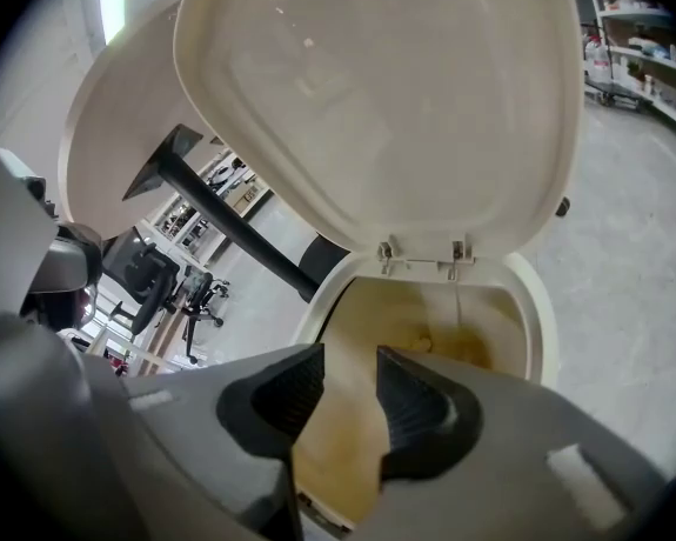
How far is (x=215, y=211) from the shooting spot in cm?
39.5

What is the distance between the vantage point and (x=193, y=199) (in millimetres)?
364

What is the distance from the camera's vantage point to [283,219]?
5.161 feet

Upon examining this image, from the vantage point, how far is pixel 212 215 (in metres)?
0.39

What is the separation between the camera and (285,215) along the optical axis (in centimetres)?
161.5

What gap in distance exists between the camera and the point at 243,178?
7.113 ft

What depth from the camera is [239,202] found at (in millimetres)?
2143
